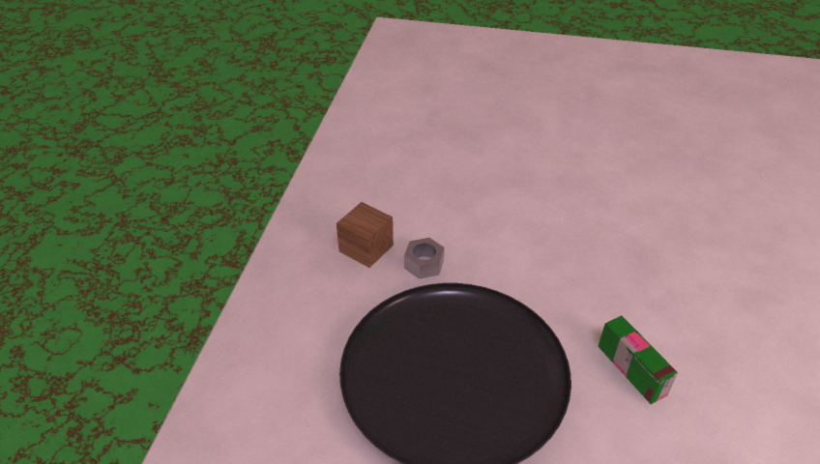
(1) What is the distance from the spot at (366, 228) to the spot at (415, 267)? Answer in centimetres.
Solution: 5 centimetres.
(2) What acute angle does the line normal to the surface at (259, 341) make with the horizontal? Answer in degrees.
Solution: 90°.
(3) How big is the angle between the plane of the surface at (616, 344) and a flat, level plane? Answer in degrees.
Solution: 90°.
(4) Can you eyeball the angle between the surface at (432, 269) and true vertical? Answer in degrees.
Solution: 0°.
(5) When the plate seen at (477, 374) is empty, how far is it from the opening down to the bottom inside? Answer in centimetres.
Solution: 1 centimetre.
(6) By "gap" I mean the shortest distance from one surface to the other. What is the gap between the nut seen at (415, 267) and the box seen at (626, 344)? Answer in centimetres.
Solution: 15 centimetres.
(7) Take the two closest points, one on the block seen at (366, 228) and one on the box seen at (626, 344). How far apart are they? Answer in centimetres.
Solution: 20 centimetres.
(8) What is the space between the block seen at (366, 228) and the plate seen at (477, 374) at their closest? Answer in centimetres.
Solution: 5 centimetres.
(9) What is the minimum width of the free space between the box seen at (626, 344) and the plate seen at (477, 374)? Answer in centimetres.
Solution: 3 centimetres.
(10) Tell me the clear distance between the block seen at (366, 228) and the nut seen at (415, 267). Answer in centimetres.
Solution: 2 centimetres.
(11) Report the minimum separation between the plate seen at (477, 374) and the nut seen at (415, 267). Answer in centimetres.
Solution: 2 centimetres.
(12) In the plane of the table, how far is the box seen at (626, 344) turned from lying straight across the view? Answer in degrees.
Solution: 62°.
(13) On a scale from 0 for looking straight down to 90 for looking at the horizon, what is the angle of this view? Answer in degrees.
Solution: 47°.
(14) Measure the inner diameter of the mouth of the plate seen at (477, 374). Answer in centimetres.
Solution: 17 centimetres.
